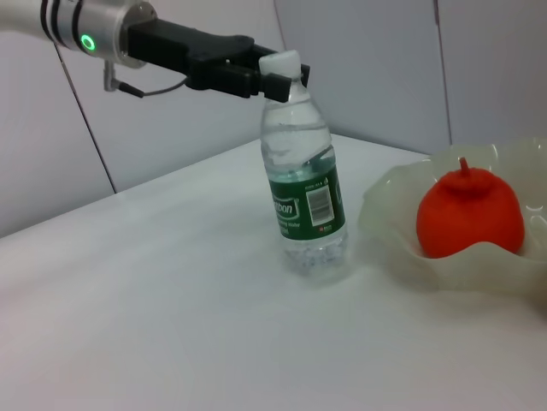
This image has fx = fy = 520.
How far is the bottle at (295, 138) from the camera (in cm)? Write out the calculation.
Real size ≈ 20.0 cm
Opposite edges: (277, 54), (323, 268)
Apparent size = √((323 - 277)² + (268 - 54)²) = 219 px
Distance from the camera = focal length × real size / apparent size = 520 × 20.0 / 219 = 47.5 cm
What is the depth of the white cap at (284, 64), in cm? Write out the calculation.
Real size ≈ 3.3 cm
Opposite edges: (259, 64), (300, 64)
Apparent size = 300 - 259 = 41 px
Distance from the camera = focal length × real size / apparent size = 520 × 3.3 / 41 = 41.9 cm
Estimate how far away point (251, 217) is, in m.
0.640
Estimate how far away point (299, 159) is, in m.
0.438
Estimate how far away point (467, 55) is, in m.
0.555
